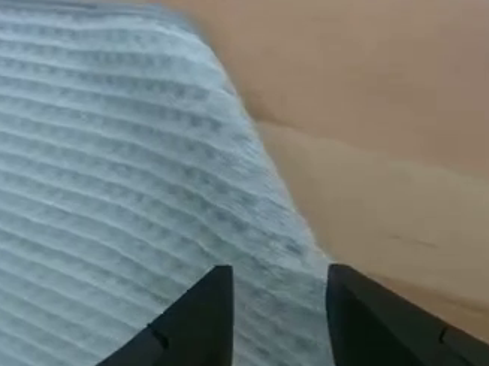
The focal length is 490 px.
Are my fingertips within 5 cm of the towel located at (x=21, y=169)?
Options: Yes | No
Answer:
No
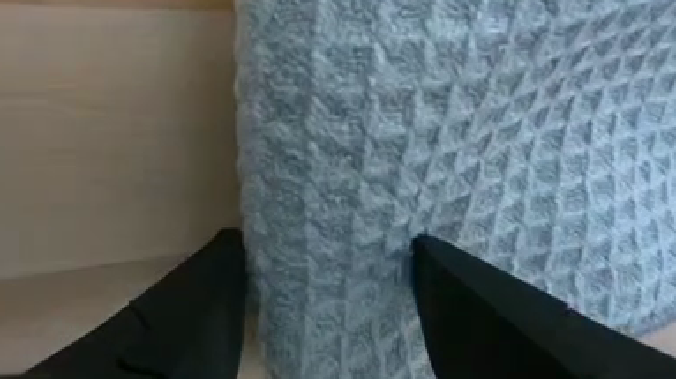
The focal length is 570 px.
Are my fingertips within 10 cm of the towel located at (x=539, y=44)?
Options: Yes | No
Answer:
Yes
